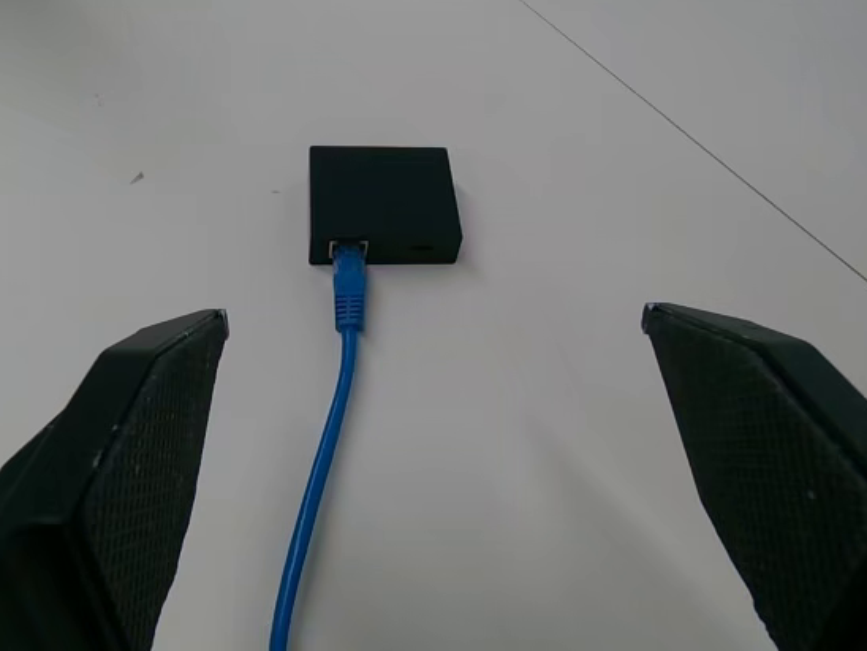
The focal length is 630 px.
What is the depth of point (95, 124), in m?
0.253
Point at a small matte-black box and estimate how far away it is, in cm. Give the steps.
Pixel: (388, 198)
Edge pixels: (310, 205), (456, 205)
Size in pixels = 456 - 310 = 146 px
Actual size ~ 5.1 cm
Distance = focal length * actual size / size in pixels = 630 * 5.1 / 146 = 22.0 cm
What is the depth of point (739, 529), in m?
0.076
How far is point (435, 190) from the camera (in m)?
0.225
